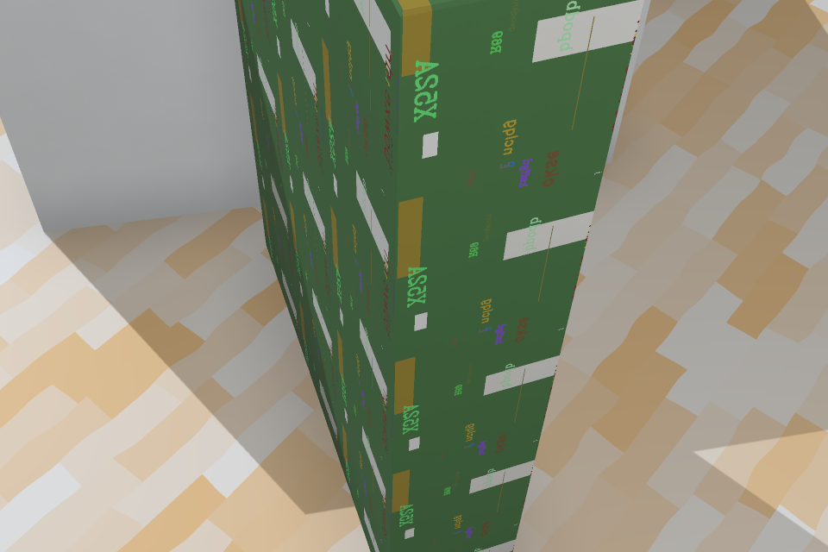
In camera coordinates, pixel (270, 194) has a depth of 18.2in.
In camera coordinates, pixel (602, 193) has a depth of 22.2in.
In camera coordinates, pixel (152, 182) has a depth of 20.7in.
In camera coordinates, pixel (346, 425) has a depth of 16.2in.
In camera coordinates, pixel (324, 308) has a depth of 15.3in.
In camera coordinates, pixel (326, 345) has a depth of 16.1in.
